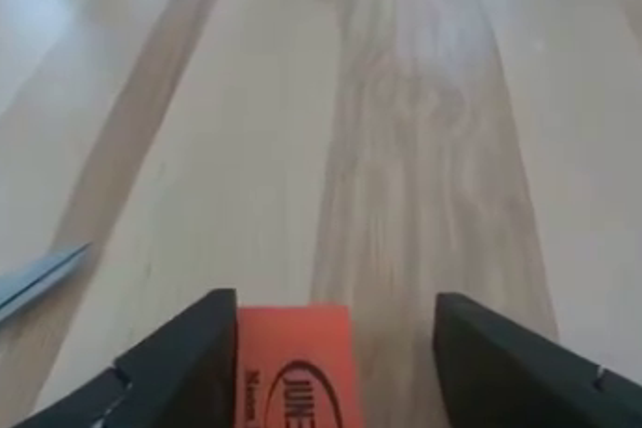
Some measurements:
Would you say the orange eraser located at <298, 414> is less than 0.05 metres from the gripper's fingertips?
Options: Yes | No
Yes
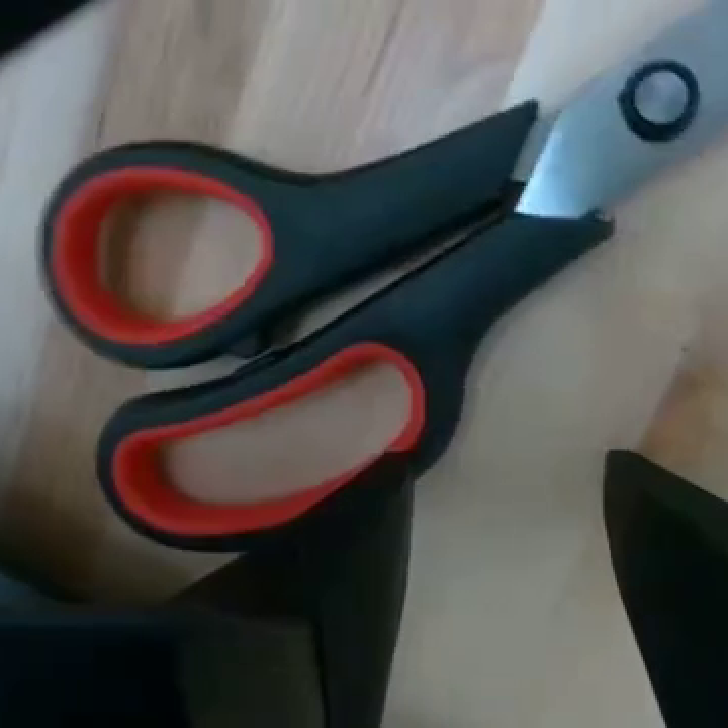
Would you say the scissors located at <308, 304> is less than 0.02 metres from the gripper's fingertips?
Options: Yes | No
No
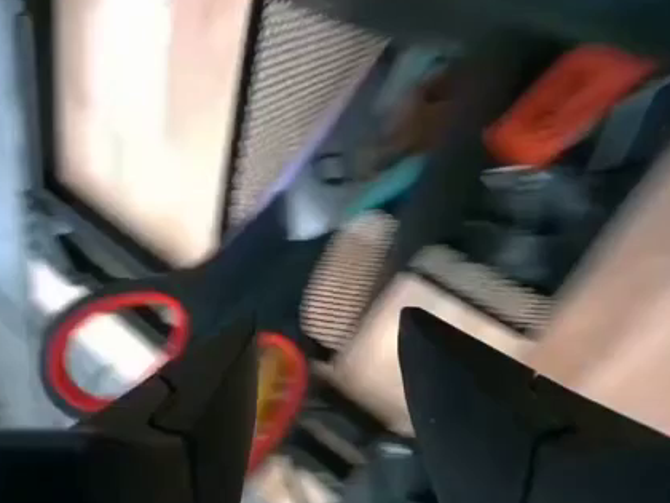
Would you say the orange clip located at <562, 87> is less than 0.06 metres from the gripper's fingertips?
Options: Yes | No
No
